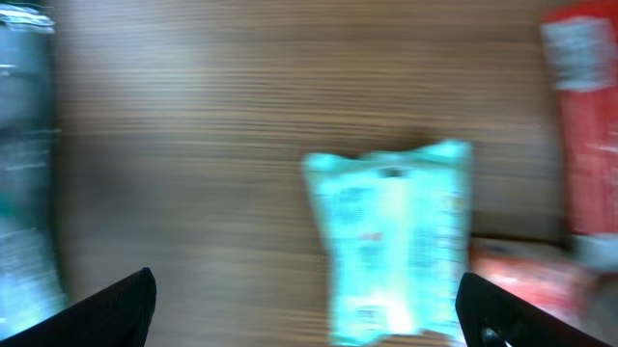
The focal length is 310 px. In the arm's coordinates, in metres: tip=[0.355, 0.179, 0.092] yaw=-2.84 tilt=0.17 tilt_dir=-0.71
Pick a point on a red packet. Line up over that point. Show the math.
Red packet: pixel (580, 25)
Spot straight below the gripper: (321, 186)
Gap right in the picture ~ 0.121 m
Gap up in the picture ~ 0.087 m
Picture right, in the arm's axes = (cos(yaw), sin(yaw)) = (cos(-2.84), sin(-2.84)) = (-0.955, -0.297)
Picture up, in the arm's axes = (-sin(yaw), cos(yaw)) = (0.297, -0.955)
Move = gap right * picture right + gap up * picture up = 0.121 * (-0.955, -0.297) + 0.087 * (0.297, -0.955) = (-0.090, -0.119) m
Target = tip + move = (0.355, 0.179) + (-0.090, -0.119) = (0.265, 0.060) m
Distance to move = sqrt((-0.090)**2 + (-0.119)**2) = 0.149 m
Lined up already (within 0.02 m)? 0.149 >= 0.02, so no
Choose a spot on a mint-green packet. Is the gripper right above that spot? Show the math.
Mint-green packet: pixel (391, 196)
Spot straight below the gripper: (321, 186)
Gap right in the picture ~ 0.037 m
Gap up in the picture ~ 0.005 m (as if seen from straight overhead; perspective puts the point's pixel below the landing spot)
Picture right, in the arm's axes = (cos(yaw), sin(yaw)) = (cos(-2.84), sin(-2.84)) = (-0.955, -0.297)
Picture up, in the arm's axes = (-sin(yaw), cos(yaw)) = (0.297, -0.955)
Move = gap right * picture right + gap up * picture up = 0.037 * (-0.955, -0.297) + 0.005 * (0.297, -0.955) = (-0.034, -0.016) m
Target = tip + move = (0.355, 0.179) + (-0.034, -0.016) = (0.321, 0.163) m
Distance to move = sqrt((-0.034)**2 + (-0.016)**2) = 0.038 m
Lined up (within 0.02 m)? 0.038 >= 0.02, so no
